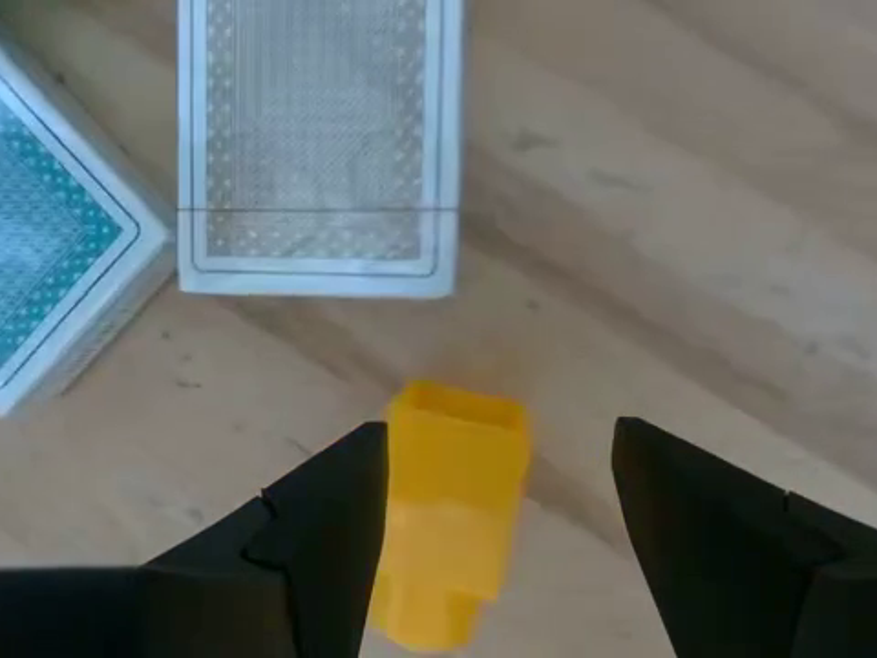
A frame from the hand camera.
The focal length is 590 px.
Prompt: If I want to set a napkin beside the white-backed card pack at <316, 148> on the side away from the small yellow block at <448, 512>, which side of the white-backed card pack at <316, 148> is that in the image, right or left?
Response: Left

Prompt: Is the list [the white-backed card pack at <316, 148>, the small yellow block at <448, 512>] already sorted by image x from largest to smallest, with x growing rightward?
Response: No

